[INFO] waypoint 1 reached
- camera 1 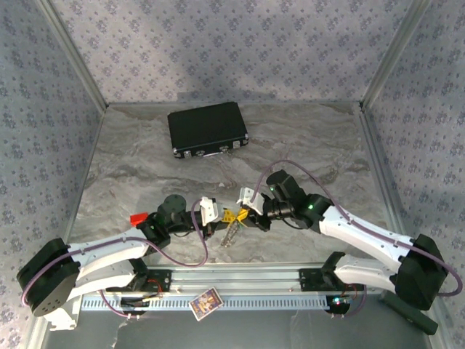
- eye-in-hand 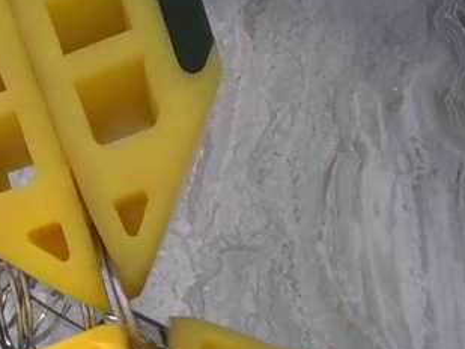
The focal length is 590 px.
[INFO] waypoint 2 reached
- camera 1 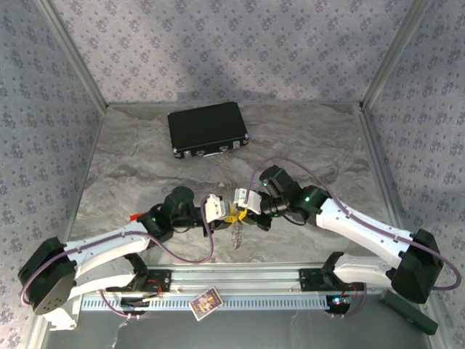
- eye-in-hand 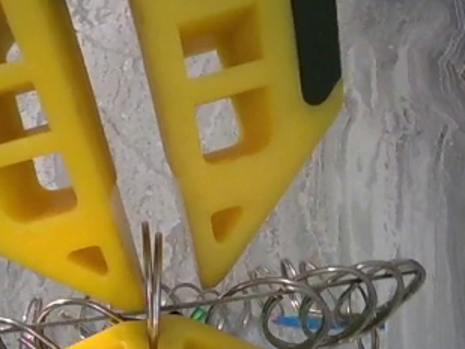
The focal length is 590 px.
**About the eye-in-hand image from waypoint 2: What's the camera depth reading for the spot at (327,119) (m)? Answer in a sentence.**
In camera coordinates, the spot at (327,119) has a depth of 0.087m.

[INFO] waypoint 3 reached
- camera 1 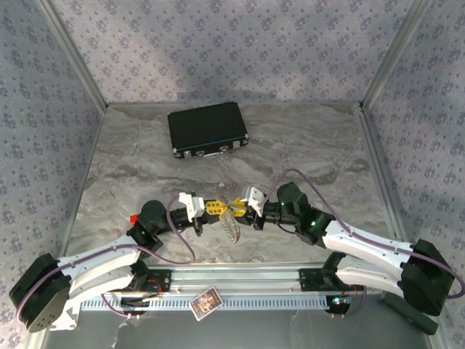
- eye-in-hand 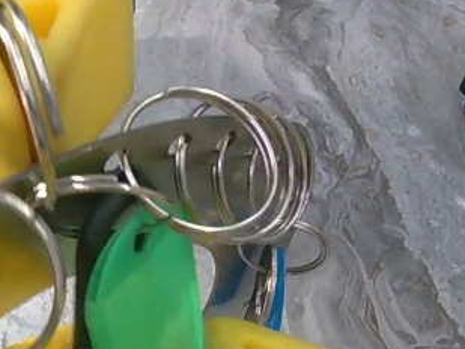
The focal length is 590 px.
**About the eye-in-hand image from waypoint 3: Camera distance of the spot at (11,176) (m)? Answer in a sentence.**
The camera sees the spot at (11,176) at a depth of 0.065m.

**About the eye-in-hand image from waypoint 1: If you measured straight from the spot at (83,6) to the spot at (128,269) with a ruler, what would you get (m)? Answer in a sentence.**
The direct distance between the spot at (83,6) and the spot at (128,269) works out to 0.039m.

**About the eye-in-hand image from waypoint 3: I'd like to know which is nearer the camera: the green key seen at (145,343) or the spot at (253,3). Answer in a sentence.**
Between the spot at (253,3) and the green key seen at (145,343), the nearer to the camera turns out to be the green key seen at (145,343).

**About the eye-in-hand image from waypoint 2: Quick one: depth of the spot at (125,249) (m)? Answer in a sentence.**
The distance between the lens and the spot at (125,249) is 0.091m.

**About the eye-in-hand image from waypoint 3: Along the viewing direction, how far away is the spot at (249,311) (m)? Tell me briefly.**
The spot at (249,311) is at a depth of 0.110m.

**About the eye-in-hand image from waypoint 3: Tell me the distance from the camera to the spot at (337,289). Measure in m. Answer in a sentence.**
Judging by eye, the spot at (337,289) is 0.333m from the camera.

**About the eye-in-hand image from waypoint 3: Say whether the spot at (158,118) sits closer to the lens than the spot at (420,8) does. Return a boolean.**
True

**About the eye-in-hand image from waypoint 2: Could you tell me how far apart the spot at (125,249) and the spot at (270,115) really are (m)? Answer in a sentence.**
Between the spot at (125,249) and the spot at (270,115), the distance is 0.030m.

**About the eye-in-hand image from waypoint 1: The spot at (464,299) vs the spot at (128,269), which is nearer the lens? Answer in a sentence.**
Between the spot at (464,299) and the spot at (128,269), the one closer to the camera is the spot at (128,269).

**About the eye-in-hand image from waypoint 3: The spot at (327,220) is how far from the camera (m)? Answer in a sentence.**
Judging by eye, the spot at (327,220) is 0.365m from the camera.

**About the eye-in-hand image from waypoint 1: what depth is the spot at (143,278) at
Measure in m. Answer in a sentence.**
Seen from the camera, the spot at (143,278) lies at a depth of 0.089m.

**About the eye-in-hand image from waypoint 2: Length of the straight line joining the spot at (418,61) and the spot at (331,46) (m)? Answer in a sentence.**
The segment joining the spot at (418,61) and the spot at (331,46) has a length of 0.227m.

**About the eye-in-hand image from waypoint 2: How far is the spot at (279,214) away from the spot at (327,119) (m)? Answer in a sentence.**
Going straight from the spot at (279,214) to the spot at (327,119) covers 0.179m.

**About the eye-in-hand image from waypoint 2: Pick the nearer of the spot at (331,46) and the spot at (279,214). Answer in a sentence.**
In the comparison between the spot at (331,46) and the spot at (279,214), the closer to the camera is the spot at (331,46).

